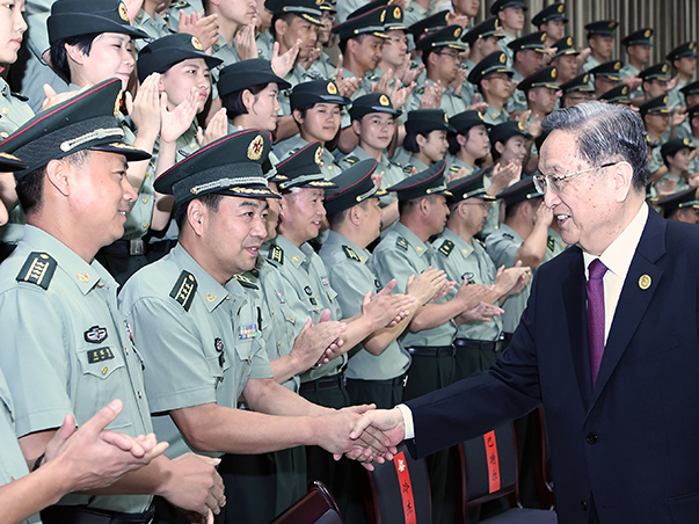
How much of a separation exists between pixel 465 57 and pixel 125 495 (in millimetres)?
5300

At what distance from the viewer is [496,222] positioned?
5591 mm

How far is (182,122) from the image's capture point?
9.62 ft

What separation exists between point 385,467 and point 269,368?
46 centimetres

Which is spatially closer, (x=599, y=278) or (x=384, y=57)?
(x=599, y=278)

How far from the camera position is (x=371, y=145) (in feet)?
15.4

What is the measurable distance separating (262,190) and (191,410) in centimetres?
63

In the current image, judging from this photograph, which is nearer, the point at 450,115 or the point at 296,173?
the point at 296,173

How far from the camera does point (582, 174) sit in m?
1.87

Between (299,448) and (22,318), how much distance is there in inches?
49.1

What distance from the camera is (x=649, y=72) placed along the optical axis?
8.37 m

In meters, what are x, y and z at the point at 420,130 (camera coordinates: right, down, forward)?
(0.40, -0.75, 5.08)

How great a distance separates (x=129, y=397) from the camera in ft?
6.47

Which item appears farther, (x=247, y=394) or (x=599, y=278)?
(x=247, y=394)

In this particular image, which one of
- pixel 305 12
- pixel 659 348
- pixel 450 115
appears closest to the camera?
pixel 659 348

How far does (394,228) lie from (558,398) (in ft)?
7.93

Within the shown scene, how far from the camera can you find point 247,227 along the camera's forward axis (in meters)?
2.48

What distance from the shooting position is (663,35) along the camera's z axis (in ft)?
36.4

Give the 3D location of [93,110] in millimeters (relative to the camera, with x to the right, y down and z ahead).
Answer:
(-553, -328, 1992)

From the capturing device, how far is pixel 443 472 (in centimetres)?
374

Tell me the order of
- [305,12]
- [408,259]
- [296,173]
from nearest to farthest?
[296,173], [408,259], [305,12]

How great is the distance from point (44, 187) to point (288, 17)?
10.4 ft

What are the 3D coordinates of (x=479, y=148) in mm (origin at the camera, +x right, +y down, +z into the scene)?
(788, -685, 5401)
